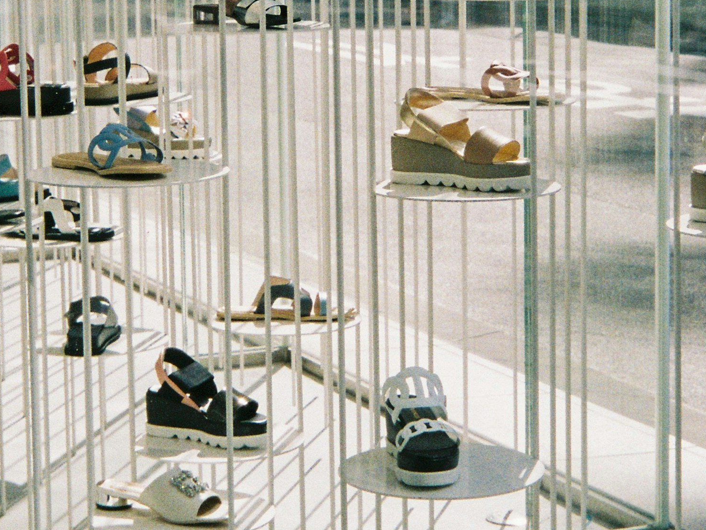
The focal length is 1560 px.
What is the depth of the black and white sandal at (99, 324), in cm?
411.3
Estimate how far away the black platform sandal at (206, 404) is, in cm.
318.0
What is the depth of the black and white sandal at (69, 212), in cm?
430.1
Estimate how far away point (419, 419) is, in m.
2.742
